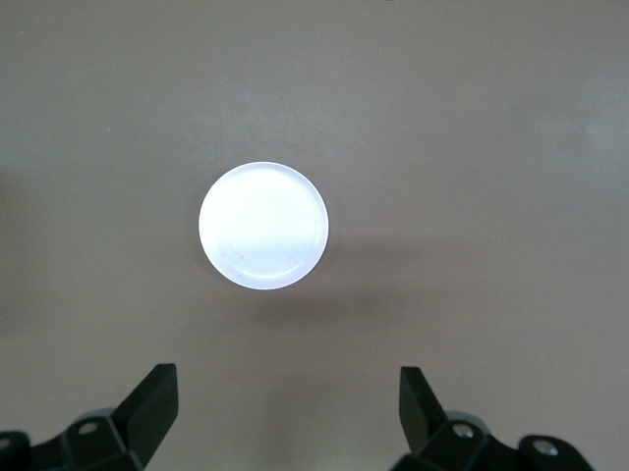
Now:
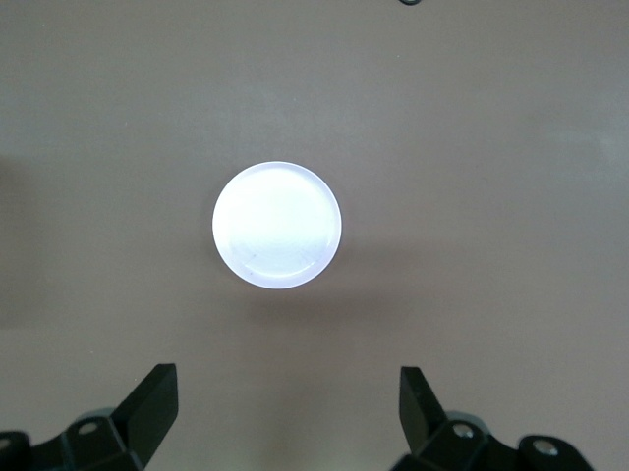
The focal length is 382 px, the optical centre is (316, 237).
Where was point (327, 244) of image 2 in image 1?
[315, 244]
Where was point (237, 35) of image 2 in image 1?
[217, 36]
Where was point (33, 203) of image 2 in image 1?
[19, 211]
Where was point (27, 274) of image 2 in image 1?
[14, 282]
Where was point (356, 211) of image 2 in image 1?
[343, 209]
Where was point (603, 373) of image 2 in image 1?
[598, 364]
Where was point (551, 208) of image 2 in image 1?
[540, 200]
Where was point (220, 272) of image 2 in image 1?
[209, 274]
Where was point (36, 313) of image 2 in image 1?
[26, 321]
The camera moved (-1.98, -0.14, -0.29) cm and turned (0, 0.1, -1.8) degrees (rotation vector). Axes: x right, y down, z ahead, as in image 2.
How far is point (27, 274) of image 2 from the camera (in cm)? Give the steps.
Same point in image 1: (14, 282)
Lens distortion: small
Without the rotation = (14, 282) rotated by (0, -0.1, 1.8) degrees = (12, 273)
Disparity in x = 12 - 27 = -15 px
Pixels from centre = 12 - 316 = -304 px
Depth = (focal length × move right - pixels from centre × move ahead) / disparity = (382 × (-1.98) - (-304) × (-0.29)) / (-15) = (-756.36 - 88.16) / (-15) = -844.52 / (-15) = 56.3 cm
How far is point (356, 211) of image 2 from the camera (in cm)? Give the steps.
Same point in image 1: (343, 209)
Lens distortion: small
Without the rotation = (343, 209) rotated by (0, -0.1, 1.8) degrees = (343, 210)
Disparity in x = 343 - 356 = -13 px
Pixels from centre = 343 - 316 = 27 px
Depth = (focal length × move right - pixels from centre × move ahead) / disparity = (382 × (-1.98) - 27 × (-0.29)) / (-13) = (-756.36 - (-7.83)) / (-13) = -748.53 / (-13) = 57.6 cm
